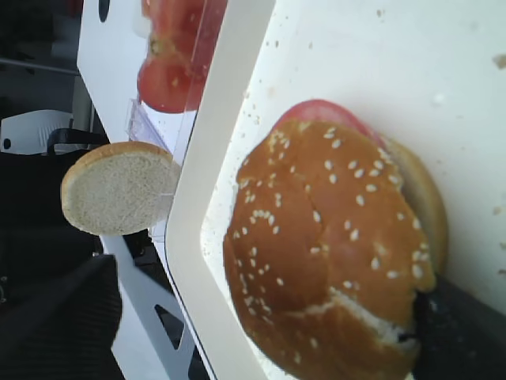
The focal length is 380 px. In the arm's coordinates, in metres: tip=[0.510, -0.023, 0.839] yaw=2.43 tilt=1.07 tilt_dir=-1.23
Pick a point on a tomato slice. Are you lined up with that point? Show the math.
Tomato slice: at (317, 110)
Spot straight below the gripper: (385, 269)
Gap right in the picture ≈ -0.009 m
Gap up in the picture ≈ 0.061 m
Picture right, in the arm's axes = (cos(yaw), sin(yaw)) = (cos(2.43), sin(2.43)) = (-0.757, 0.653)
Picture up, in the arm's axes = (-sin(yaw), cos(yaw)) = (-0.653, -0.757)
Move = gap right · picture right + gap up · picture up = -0.009 · (-0.757, 0.653) + 0.061 · (-0.653, -0.757) = (-0.033, -0.052) m
Target = tip + move = (0.510, -0.023) + (-0.033, -0.052) = (0.477, -0.075) m
Length of the move = √((-0.033)² + (-0.052)²) = 0.062 m
Lined up (within 0.02 m)? 0.062 ≥ 0.02, so no
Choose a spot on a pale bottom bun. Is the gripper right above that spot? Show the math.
Pale bottom bun: at (421, 191)
Spot straight below the gripper: (385, 269)
Gap right in the picture ≈ 0.022 m
Gap up in the picture ≈ 0.030 m
Picture right, in the arm's axes = (cos(yaw), sin(yaw)) = (cos(2.43), sin(2.43)) = (-0.757, 0.653)
Picture up, in the arm's axes = (-sin(yaw), cos(yaw)) = (-0.653, -0.757)
Move = gap right · picture right + gap up · picture up = 0.022 · (-0.757, 0.653) + 0.030 · (-0.653, -0.757) = (-0.036, -0.008) m
Target = tip + move = (0.510, -0.023) + (-0.036, -0.008) = (0.474, -0.031) m
Length of the move = √((-0.036)² + (-0.008)²) = 0.037 m
Lined up (within 0.02 m)? 0.037 ≥ 0.02, so no
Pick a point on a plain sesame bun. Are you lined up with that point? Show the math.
Plain sesame bun: at (118, 189)
Spot straight below the gripper: (385, 269)
Gap right in the picture ≈ -0.186 m
Gap up in the picture ≈ 0.035 m
Picture right, in the arm's axes = (cos(yaw), sin(yaw)) = (cos(2.43), sin(2.43)) = (-0.757, 0.653)
Picture up, in the arm's axes = (-sin(yaw), cos(yaw)) = (-0.653, -0.757)
Move = gap right · picture right + gap up · picture up = -0.186 · (-0.757, 0.653) + 0.035 · (-0.653, -0.757) = (0.118, -0.148) m
Target = tip + move = (0.510, -0.023) + (0.118, -0.148) = (0.628, -0.171) m
Length of the move = √(0.118² + (-0.148)²) = 0.189 m
Lined up (within 0.02 m)? 0.189 ≥ 0.02, so no
